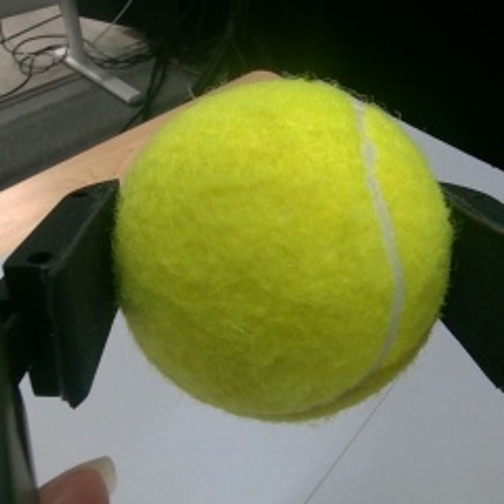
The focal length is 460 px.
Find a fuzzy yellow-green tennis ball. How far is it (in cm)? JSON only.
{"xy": [282, 234], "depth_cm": 7.6}
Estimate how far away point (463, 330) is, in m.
0.095
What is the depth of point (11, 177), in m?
1.434
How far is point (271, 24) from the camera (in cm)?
150.1
